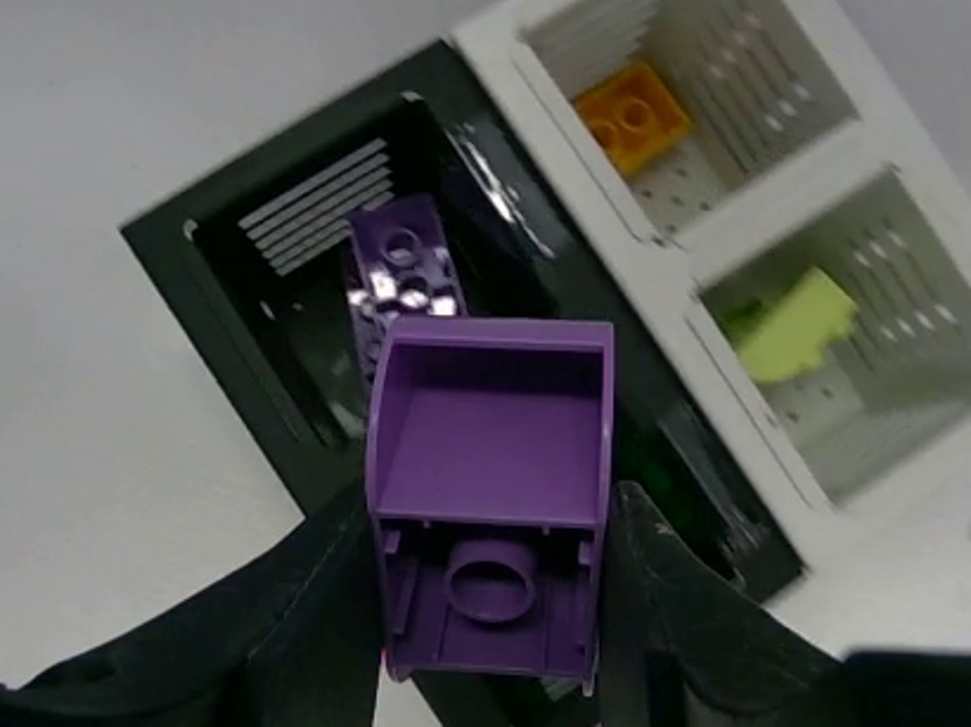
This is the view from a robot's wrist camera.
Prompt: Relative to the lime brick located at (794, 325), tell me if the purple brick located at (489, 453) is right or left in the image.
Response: Left.

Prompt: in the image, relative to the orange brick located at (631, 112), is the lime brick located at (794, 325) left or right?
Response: Right.

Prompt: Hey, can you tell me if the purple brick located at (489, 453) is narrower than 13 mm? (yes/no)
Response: No.

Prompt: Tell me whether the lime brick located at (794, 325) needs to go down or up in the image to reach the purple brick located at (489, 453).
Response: Down.

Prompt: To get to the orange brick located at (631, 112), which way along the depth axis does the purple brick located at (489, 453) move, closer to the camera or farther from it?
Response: Farther.

